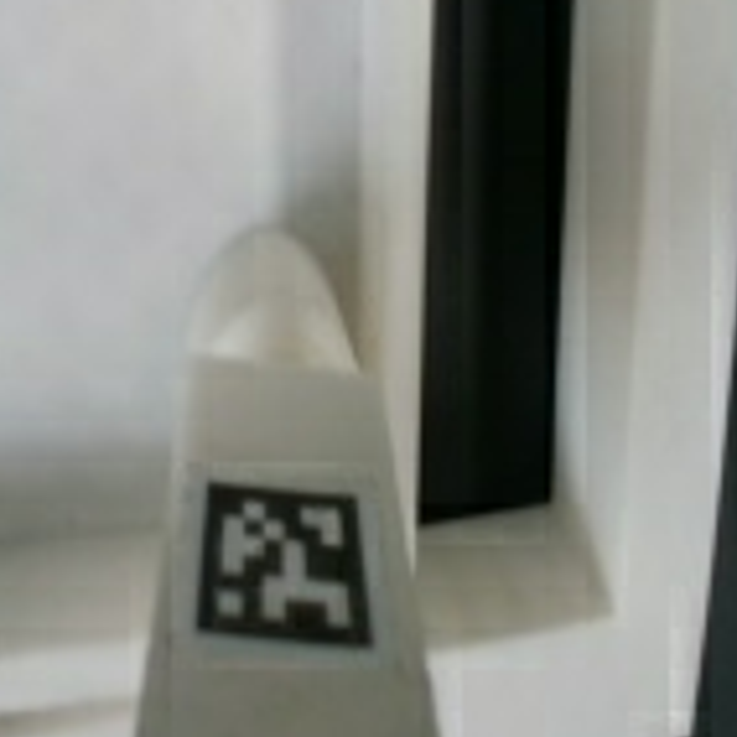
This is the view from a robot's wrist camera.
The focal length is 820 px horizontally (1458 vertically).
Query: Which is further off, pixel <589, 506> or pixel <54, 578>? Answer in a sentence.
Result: Of pixel <589, 506> and pixel <54, 578>, the more remote from the camera is pixel <589, 506>.
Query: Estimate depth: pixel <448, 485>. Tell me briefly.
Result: The z-distance from the camera to pixel <448, 485> is 18.7 cm.
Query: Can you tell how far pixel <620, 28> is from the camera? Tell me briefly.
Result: Pixel <620, 28> has a depth from the camera of 15.7 cm.
